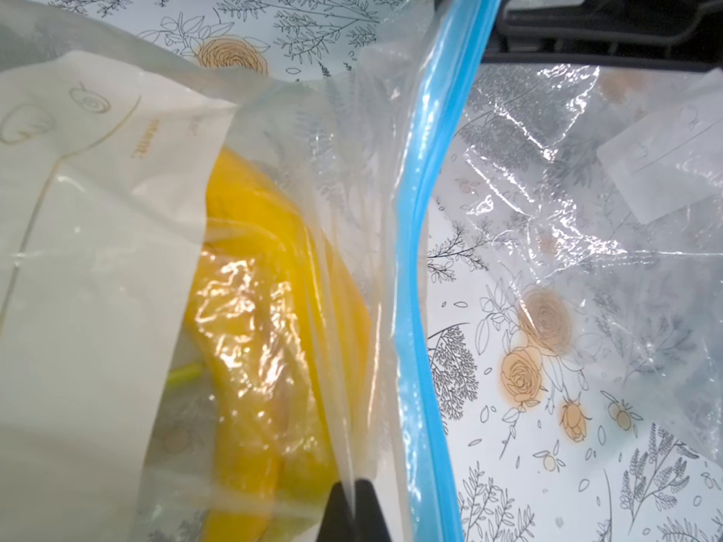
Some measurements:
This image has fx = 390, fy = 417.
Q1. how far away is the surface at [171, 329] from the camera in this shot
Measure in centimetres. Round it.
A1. 9 centimetres.

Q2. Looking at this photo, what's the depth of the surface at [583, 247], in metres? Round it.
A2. 0.28 metres.

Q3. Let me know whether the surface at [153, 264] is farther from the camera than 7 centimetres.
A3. Yep.

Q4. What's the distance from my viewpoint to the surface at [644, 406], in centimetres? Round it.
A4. 25 centimetres.

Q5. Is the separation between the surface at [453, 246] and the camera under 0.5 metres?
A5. Yep.

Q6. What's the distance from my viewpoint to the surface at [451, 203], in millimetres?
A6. 251 millimetres.

